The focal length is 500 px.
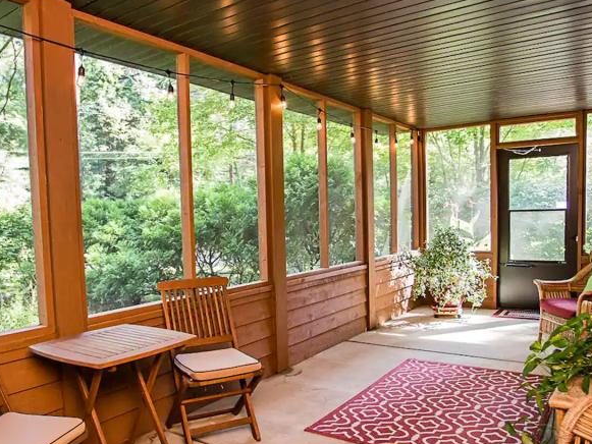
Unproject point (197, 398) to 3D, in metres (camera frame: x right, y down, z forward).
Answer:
(-0.60, 1.07, 3.00)

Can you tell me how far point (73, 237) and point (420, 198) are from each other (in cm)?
533

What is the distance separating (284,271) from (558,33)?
8.50 ft

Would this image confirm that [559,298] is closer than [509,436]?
No

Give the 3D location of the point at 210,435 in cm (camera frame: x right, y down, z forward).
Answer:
(-53, 132, 305)

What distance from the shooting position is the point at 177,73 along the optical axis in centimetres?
342

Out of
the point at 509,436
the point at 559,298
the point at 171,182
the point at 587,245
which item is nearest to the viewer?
the point at 509,436

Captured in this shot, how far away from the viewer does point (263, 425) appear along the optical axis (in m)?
3.15

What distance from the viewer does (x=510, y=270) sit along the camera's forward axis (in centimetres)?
666

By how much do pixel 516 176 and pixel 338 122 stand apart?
2.72 metres

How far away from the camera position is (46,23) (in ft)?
8.49

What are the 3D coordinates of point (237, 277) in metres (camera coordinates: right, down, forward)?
(-0.46, 0.44, 3.95)

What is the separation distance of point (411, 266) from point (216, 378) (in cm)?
429

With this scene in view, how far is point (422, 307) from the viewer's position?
704cm

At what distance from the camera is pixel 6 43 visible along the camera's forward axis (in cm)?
283

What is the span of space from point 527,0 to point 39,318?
3.14m

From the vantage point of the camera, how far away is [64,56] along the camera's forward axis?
268cm

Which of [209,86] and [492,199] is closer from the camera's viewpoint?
[209,86]

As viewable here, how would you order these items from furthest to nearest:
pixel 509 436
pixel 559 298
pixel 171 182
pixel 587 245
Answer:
1. pixel 587 245
2. pixel 559 298
3. pixel 171 182
4. pixel 509 436

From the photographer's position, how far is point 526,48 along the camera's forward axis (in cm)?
366

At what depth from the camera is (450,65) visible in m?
4.07

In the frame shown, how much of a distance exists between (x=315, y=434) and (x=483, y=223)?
15.4 feet

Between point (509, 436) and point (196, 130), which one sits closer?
point (509, 436)
